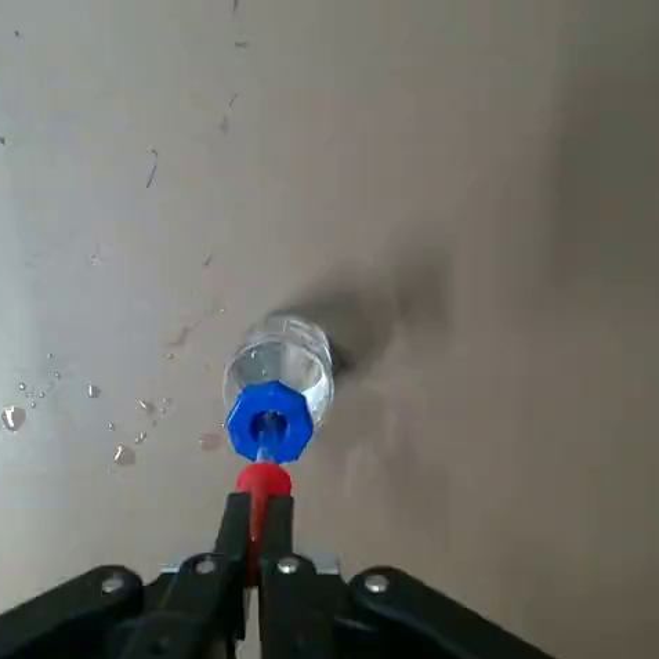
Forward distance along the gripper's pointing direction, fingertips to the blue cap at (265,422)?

7.5 centimetres

